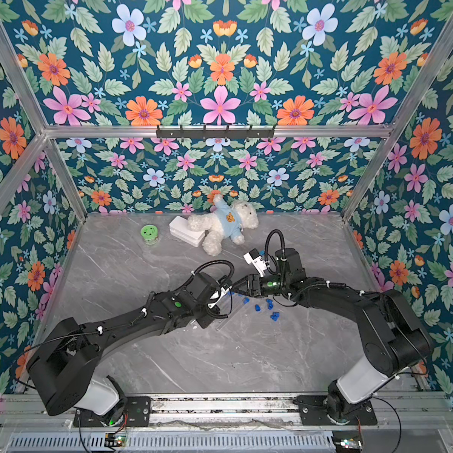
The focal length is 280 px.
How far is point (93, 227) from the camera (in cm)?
120.0
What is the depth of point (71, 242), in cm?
119.4
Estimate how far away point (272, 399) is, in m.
0.78
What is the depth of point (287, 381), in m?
0.81
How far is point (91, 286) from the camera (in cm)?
100.8
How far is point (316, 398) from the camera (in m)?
0.77
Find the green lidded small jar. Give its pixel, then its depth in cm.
(149, 232), 110.5 cm
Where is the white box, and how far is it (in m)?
(180, 228), 1.117 m
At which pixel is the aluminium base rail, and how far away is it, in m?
(14, 410), 0.769 m
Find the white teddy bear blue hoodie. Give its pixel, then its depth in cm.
(225, 221), 109.3 cm
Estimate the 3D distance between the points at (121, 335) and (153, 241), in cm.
64.5
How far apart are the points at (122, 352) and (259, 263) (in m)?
0.50
